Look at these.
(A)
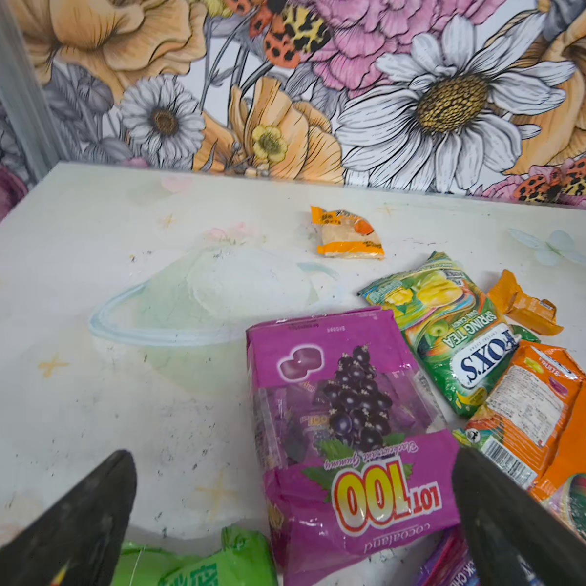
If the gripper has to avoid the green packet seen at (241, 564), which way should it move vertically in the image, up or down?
up

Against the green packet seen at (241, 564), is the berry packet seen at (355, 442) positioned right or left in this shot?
right

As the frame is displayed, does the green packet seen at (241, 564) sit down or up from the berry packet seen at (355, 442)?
down

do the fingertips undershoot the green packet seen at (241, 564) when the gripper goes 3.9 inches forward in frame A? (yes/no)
no

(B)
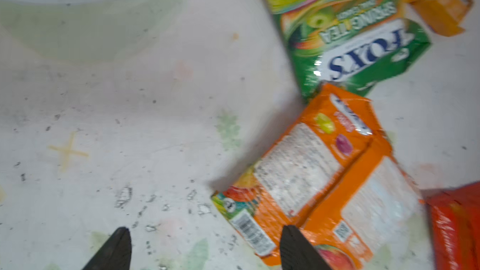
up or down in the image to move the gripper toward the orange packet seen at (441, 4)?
up

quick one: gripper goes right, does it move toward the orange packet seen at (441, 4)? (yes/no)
yes

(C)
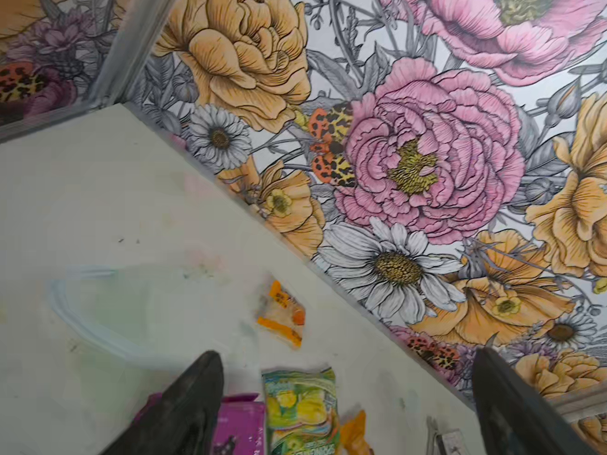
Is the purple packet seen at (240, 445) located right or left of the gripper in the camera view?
left

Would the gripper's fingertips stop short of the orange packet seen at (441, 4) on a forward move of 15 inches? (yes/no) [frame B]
no

